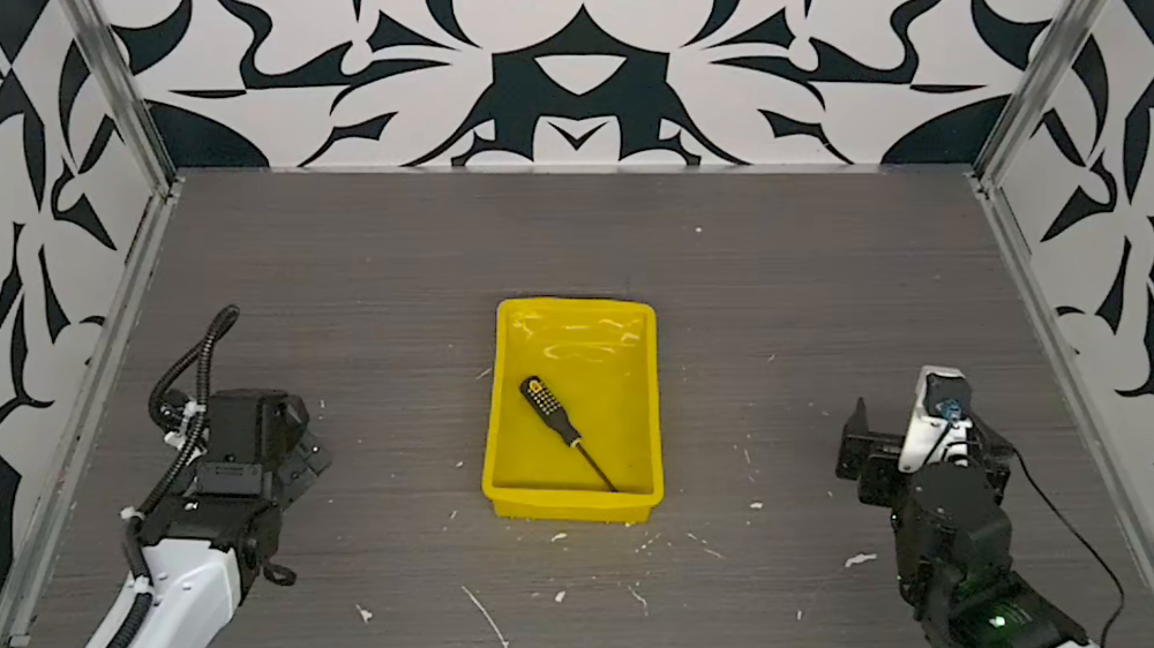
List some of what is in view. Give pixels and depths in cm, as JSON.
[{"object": "yellow plastic bin", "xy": [574, 432], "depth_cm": 95.9}]
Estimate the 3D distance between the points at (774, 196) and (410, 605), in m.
0.732
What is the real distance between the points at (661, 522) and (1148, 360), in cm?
57.1
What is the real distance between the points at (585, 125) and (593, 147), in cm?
3.7
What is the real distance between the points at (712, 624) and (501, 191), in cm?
63.3
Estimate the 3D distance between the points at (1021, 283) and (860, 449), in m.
0.546
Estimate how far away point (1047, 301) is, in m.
1.157
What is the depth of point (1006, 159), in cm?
123.5
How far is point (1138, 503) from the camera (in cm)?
97.8
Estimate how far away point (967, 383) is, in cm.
70.4
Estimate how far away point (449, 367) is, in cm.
104.0
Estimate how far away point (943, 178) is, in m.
1.252
